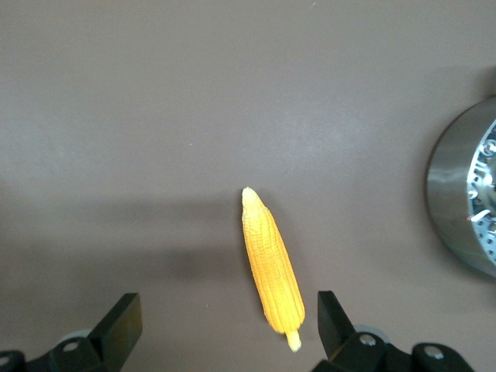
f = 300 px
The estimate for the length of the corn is 205mm.
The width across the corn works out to 44mm.
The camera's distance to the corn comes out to 335mm.
